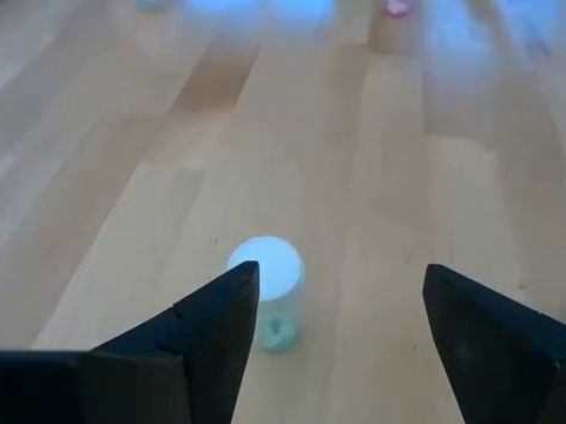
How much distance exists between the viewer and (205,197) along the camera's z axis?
0.24 m

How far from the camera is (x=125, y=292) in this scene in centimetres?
20.2

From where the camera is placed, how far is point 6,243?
0.739ft

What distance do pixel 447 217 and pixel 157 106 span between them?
8.79 inches

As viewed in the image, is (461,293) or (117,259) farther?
(117,259)

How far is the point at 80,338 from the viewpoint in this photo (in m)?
0.19

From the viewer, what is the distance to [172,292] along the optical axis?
20.0cm

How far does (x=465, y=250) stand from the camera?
0.673ft

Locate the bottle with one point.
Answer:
(267,289)

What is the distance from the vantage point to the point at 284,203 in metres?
0.23

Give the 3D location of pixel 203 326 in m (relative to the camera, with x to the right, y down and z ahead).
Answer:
(-0.014, 0.020, 0.069)

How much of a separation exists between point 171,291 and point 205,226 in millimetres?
43

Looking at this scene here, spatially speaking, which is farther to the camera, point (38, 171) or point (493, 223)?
point (38, 171)

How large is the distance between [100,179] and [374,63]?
23.2 cm

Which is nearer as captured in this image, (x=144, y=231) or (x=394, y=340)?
(x=394, y=340)

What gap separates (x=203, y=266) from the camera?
0.21 metres

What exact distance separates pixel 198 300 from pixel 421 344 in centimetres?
13.4

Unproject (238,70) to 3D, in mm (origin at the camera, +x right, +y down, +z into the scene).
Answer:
(-36, -118, 322)
